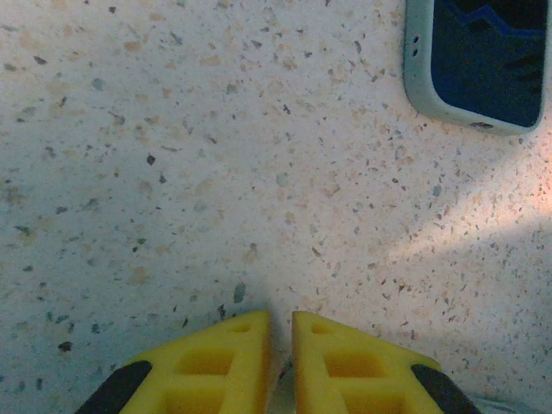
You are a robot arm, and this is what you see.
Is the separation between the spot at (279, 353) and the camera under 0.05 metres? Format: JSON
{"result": false}
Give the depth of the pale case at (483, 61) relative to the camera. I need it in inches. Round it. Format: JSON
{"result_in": 5}
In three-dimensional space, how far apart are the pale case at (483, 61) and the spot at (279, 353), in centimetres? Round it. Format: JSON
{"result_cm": 13}
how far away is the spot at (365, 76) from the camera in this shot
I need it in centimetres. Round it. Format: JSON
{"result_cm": 11}
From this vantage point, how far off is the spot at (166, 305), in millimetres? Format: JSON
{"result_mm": 82}
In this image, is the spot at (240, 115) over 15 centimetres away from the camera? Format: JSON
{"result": false}
